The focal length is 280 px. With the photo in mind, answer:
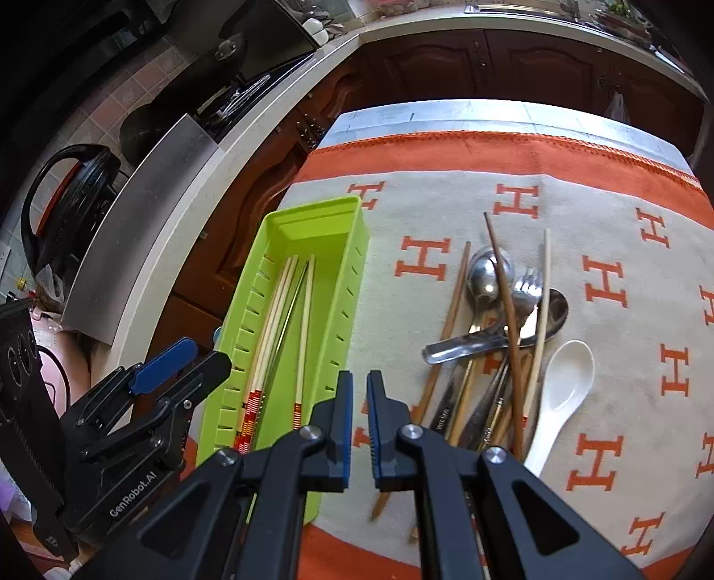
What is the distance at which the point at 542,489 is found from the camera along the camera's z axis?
48 mm

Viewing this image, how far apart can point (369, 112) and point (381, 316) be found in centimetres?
39.2

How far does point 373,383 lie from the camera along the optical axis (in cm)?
10.9

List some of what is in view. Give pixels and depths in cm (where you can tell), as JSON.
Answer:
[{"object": "white ladle spoon", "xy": [567, 383], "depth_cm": 14.8}, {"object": "worktop cloth", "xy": [625, 214]}]

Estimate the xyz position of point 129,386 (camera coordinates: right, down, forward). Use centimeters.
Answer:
(-15.1, 5.2, 12.7)

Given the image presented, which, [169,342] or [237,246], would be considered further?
[237,246]

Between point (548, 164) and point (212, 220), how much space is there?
0.440 m

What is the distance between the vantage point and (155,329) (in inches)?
11.58

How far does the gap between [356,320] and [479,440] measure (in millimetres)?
141

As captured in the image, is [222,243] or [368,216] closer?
[368,216]

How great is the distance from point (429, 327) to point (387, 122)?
1.125ft

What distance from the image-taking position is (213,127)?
1.283 feet

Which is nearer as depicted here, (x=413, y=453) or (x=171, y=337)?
(x=413, y=453)

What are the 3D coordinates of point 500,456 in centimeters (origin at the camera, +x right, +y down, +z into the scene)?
(4.2, 4.4, 6.3)

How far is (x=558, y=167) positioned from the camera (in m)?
0.212

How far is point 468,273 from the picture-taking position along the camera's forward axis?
8.19 inches

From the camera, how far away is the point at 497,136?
0.847ft

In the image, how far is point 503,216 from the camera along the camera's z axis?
22.0 cm
